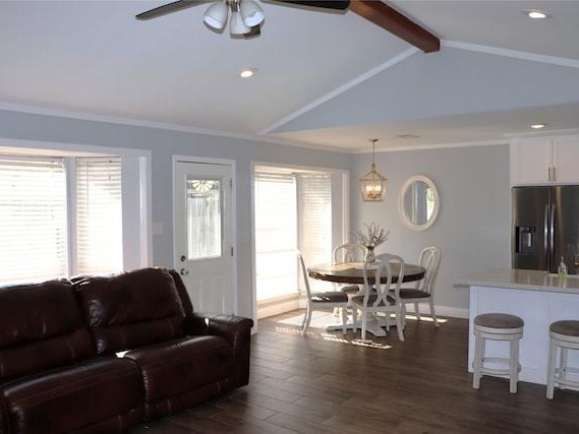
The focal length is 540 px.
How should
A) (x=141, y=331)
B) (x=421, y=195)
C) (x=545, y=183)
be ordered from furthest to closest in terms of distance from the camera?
1. (x=421, y=195)
2. (x=545, y=183)
3. (x=141, y=331)

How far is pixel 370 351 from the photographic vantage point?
5519mm

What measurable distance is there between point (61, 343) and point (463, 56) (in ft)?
13.2

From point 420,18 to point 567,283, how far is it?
239 cm

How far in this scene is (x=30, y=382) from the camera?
10.4ft

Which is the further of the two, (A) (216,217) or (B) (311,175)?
(B) (311,175)

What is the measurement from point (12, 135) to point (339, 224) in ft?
15.7

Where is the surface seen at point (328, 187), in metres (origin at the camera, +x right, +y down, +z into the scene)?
(0.57, -0.43, 7.94)

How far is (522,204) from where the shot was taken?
6298 millimetres

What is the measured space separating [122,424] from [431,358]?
3.01 metres

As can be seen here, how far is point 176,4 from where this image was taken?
2.54 meters

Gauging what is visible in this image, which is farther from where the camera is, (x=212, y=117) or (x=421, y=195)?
(x=421, y=195)

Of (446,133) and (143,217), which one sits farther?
(446,133)

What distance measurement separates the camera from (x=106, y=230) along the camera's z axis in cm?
526

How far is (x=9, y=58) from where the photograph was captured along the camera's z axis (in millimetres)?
3621

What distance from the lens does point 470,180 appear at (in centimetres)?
710

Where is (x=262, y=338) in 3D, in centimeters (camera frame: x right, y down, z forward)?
(-31, 137, 608)

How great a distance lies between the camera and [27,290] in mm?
3701

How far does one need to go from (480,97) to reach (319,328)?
10.7 ft

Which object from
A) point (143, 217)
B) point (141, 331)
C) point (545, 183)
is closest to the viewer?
point (141, 331)

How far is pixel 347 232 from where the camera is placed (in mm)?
8015

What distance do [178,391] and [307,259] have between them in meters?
4.31

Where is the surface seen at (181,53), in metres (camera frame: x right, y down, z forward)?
(-0.82, -1.25, 4.13)
